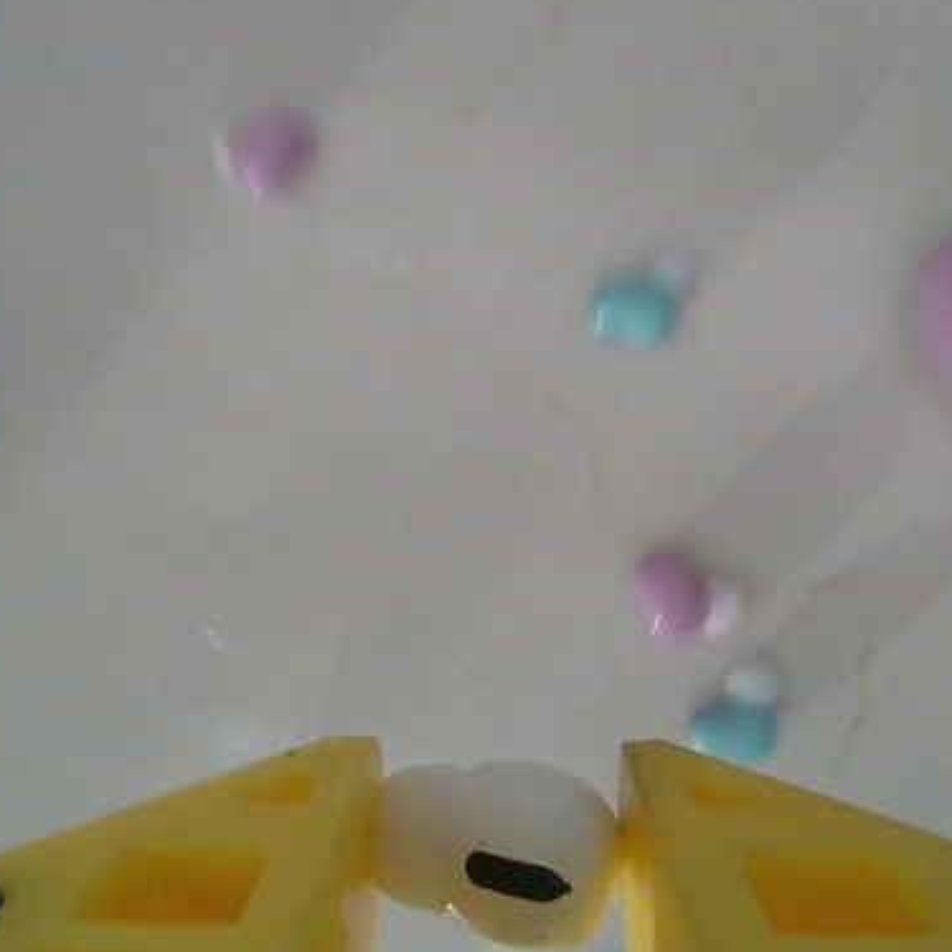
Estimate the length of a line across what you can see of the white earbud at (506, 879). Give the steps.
Real size ~ 2.0 cm
Edge pixels: (376, 879), (610, 879)
Size in the image = 610 - 376 = 234 px
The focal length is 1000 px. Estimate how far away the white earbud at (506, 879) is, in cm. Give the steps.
Depth = focal length * real size / size in the image = 1000 * 2.0 / 234 = 8.5 cm
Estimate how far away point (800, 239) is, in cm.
24.2
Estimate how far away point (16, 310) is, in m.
0.30
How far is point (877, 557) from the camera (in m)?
0.24
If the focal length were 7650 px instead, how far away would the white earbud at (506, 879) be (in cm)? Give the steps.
Depth = focal length * real size / size in the image = 7650 * 2.0 / 234 = 65.4 cm
